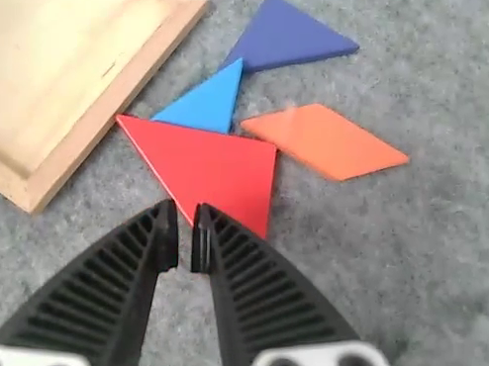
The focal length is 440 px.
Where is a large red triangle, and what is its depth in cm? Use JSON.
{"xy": [208, 168], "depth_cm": 18.2}
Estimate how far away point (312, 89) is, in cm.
20.5
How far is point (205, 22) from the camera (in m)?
0.210
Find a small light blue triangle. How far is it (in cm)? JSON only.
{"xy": [202, 104], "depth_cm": 18.8}
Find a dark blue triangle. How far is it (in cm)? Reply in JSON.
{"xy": [291, 40], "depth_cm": 20.3}
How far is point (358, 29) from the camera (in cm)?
21.6
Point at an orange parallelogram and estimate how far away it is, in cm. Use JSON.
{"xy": [324, 140], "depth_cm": 18.9}
